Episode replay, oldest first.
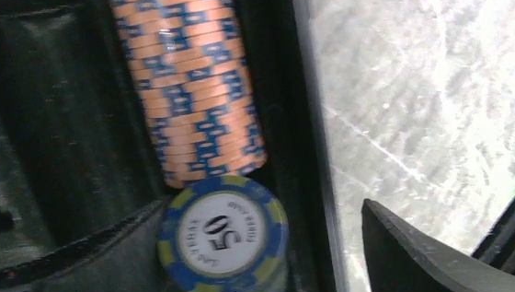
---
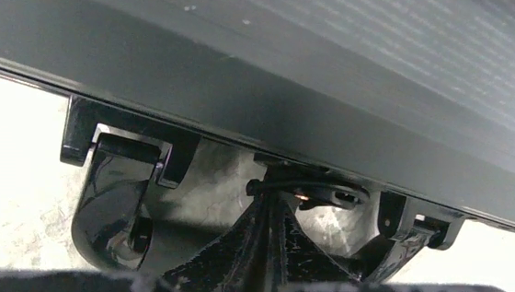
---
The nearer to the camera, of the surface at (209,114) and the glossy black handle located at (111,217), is the surface at (209,114).
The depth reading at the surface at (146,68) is 2.6 in.
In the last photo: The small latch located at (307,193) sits 5.2 in from the camera.
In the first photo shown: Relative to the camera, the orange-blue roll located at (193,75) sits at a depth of 5.1 in.
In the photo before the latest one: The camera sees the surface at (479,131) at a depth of 9.2 in.
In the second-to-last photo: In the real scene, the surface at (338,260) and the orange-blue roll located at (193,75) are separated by 3.8 in, point to point.
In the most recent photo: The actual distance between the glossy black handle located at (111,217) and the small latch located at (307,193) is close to 2.5 in.
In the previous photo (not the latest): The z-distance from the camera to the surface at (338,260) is 6.5 in.
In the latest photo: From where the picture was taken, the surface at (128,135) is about 4.6 in away.
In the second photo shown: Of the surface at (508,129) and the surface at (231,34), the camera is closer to the surface at (231,34).
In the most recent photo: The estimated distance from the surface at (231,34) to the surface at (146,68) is 0.6 in.
